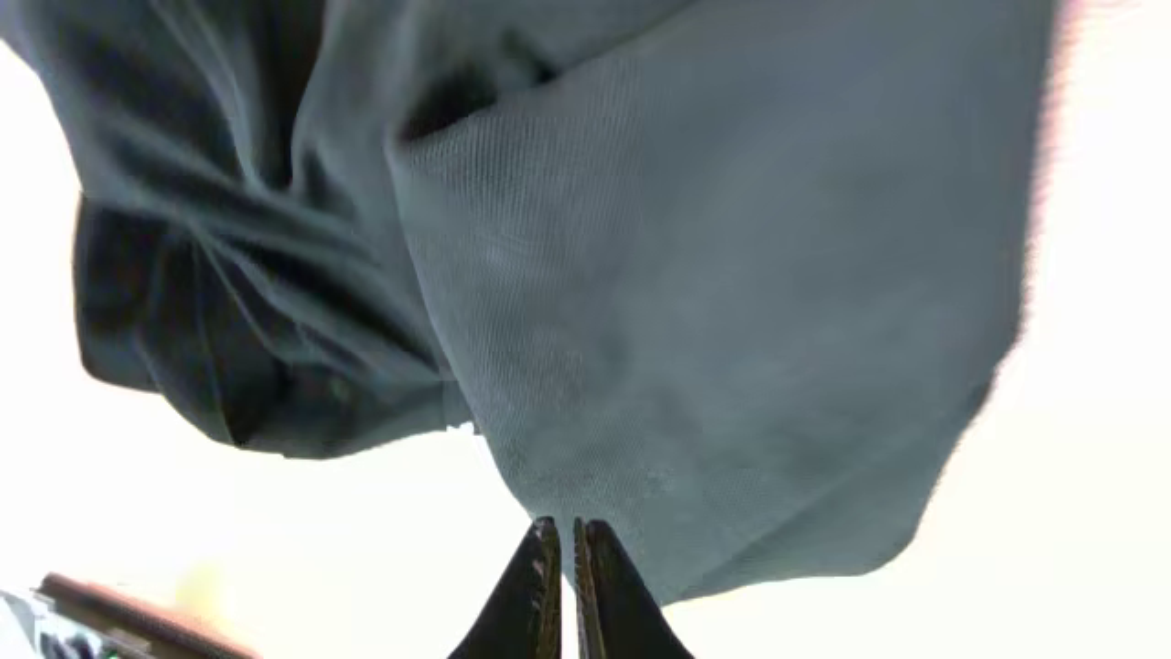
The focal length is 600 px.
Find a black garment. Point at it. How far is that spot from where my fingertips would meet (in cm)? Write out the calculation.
Where the fingertips would meet: at (578, 546), depth ≈ 9.5 cm
Black garment: at (632, 220), depth ≈ 16.0 cm
Ahead = object depth − fingertip depth = 16.0 − 9.5 = 6.5 cm
Right of the fingertips ≈ 1.4 cm
Down from the fingertips ≈ -6.4 cm
Total distance = √(ahead² + right² + down²) = √(6.5² + 1.4² + (-6.4)²) = 9.2 cm
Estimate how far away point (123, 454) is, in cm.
37.5
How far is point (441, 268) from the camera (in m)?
0.166
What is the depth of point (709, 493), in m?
0.196
